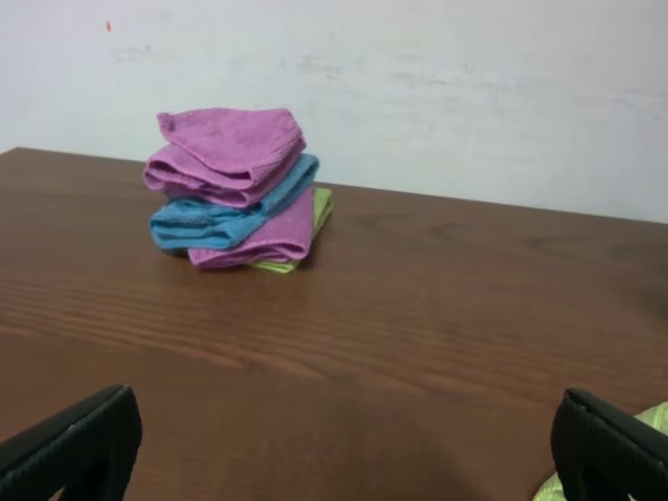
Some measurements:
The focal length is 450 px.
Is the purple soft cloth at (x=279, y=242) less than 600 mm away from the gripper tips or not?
yes
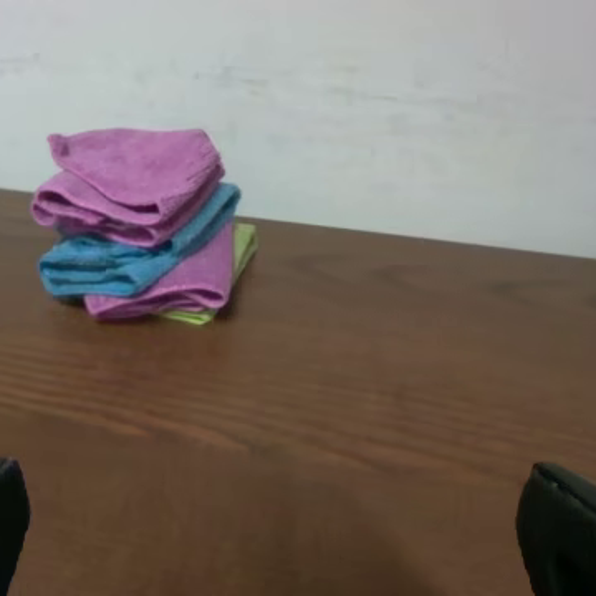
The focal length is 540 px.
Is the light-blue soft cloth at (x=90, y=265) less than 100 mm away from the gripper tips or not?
no
